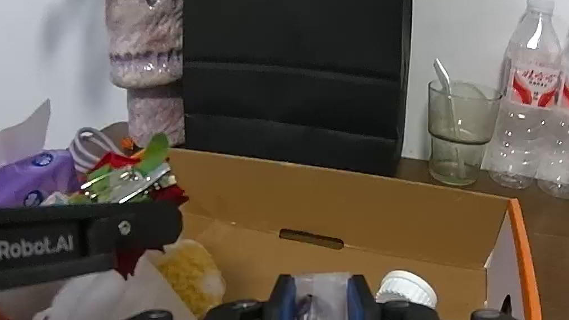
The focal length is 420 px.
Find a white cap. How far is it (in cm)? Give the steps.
Pixel: (401, 284)
Edge pixels: (380, 285), (434, 291)
Size in the image = √((434 − 380)² + (291 − 285)²) = 54 px
Real size ≈ 3.7 cm
Distance = focal length × real size ÷ size in the image = 420 × 3.7 ÷ 54 = 28.8 cm
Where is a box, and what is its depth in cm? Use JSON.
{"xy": [264, 218], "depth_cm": 37.8}
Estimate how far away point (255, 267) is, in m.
0.338
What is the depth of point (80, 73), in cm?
67.8
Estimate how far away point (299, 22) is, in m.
0.403
